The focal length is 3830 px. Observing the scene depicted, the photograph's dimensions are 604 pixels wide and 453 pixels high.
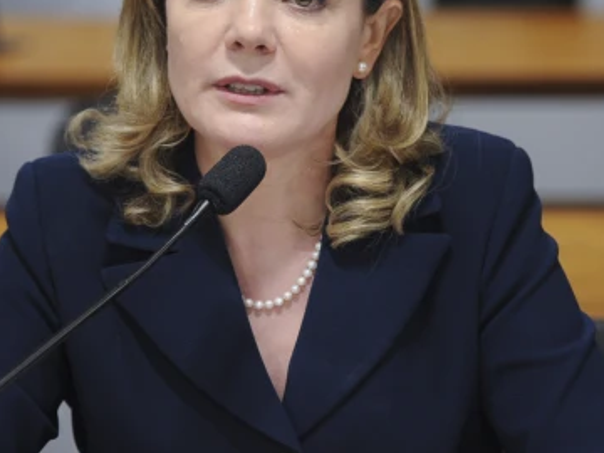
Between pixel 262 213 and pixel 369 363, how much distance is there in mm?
225

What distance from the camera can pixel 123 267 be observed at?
12.2 feet

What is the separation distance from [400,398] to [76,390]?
32 centimetres

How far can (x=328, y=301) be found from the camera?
3762mm

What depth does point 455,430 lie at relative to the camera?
3.78 meters

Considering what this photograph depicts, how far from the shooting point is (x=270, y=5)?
358 cm

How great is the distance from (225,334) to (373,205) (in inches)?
8.3

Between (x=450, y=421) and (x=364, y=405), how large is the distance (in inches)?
3.8

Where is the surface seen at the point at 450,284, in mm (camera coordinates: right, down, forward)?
(147, 57, 3791)

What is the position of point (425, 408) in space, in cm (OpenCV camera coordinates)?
(12, 18, 375)

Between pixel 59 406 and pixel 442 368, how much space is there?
39 centimetres

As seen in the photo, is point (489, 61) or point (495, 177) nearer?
point (495, 177)

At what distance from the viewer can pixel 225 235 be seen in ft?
12.6

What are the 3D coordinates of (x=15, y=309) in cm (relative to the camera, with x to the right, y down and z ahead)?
(-27, 8, 365)

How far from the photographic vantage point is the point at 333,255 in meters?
3.81

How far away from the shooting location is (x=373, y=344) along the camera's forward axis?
3730 millimetres

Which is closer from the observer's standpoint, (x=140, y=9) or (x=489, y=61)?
(x=140, y=9)

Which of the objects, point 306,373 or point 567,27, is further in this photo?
point 567,27

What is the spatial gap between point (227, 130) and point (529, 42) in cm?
446

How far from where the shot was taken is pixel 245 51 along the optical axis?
357 centimetres

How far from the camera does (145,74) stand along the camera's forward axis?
3.92 m
